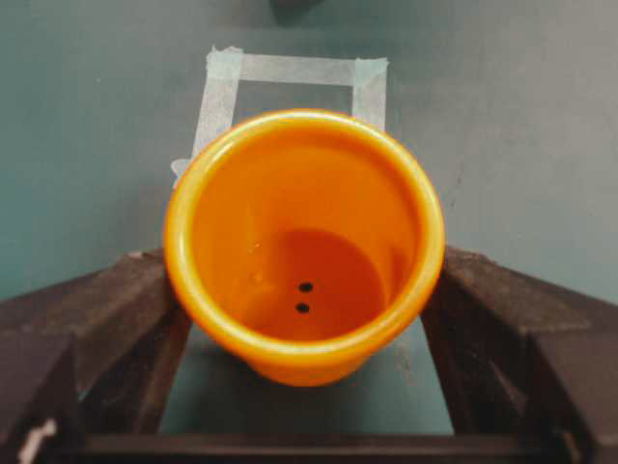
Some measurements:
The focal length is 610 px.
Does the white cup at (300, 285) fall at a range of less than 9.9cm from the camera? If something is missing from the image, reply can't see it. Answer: can't see it
Is the camera more than 12cm away from the cup at (303, 243)? If something is missing from the image, reply can't see it. Answer: yes
For this image, determine the depth of the point at (72, 198). Tell me briefly. Answer: Depth: 19.6cm.
Compute the depth of the point at (439, 67) in camera coordinates. Tell me briefly. Answer: Approximately 22.2cm.
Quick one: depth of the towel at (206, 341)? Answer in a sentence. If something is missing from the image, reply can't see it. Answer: can't see it
